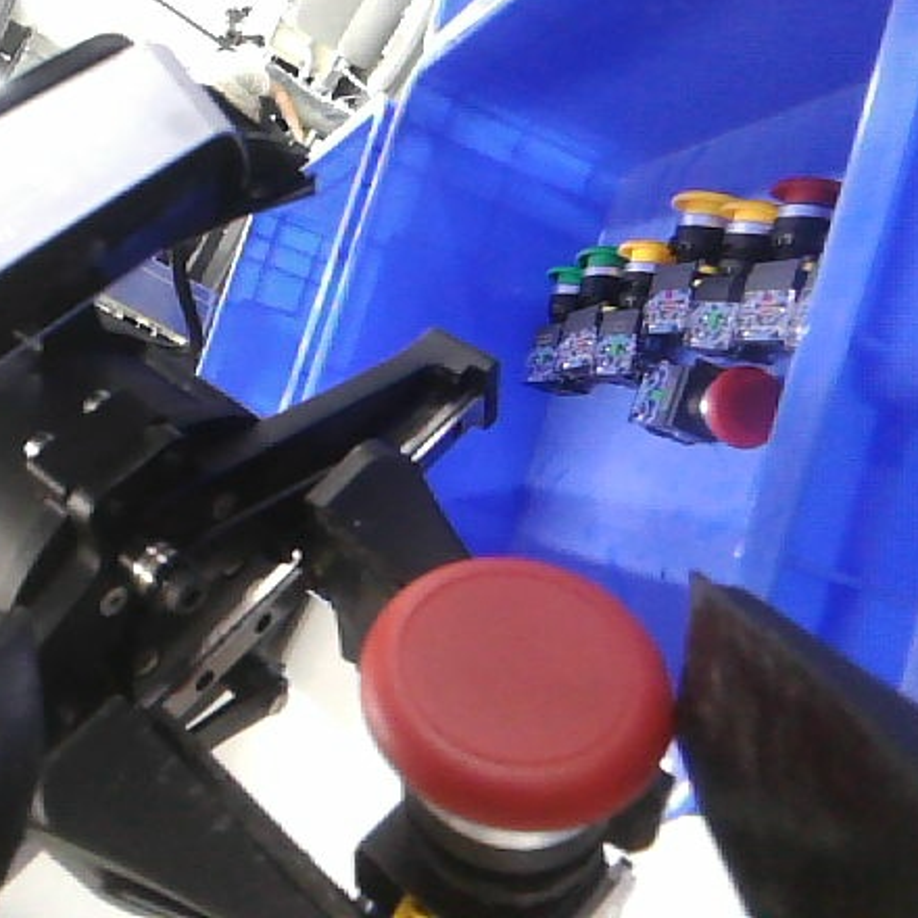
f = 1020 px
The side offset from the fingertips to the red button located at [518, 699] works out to 1.8 centimetres right.
